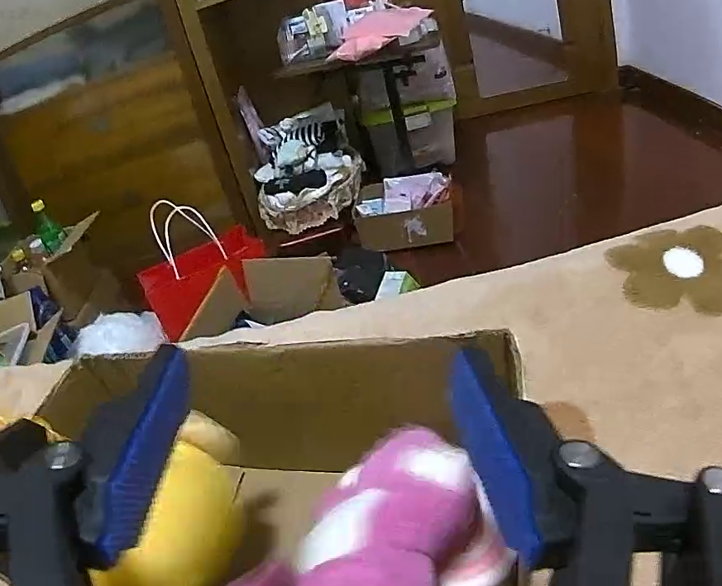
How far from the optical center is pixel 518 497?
73mm

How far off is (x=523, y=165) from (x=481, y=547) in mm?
1522

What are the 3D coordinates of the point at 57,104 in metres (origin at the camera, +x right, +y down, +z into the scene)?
(-0.842, -0.504, 1.164)

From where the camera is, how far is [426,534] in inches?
6.17

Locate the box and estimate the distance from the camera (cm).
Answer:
(323, 386), 24.1 cm

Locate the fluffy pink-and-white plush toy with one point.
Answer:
(373,551)

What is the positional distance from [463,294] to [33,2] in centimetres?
123.5

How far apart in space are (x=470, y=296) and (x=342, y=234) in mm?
867

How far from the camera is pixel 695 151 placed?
136.5 centimetres

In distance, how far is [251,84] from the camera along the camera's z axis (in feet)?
4.323

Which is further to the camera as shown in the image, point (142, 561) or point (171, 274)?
point (171, 274)

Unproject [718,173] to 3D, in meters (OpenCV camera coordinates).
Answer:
(1.093, -0.313, 1.240)

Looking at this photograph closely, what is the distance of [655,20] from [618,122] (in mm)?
438

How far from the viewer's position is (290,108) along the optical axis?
4.553ft

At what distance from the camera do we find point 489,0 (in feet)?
5.412

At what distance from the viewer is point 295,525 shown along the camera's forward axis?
27.1 centimetres

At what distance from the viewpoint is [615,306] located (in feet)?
1.091

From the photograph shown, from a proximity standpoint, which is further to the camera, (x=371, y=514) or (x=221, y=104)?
(x=221, y=104)

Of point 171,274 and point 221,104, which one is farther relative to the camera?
point 221,104
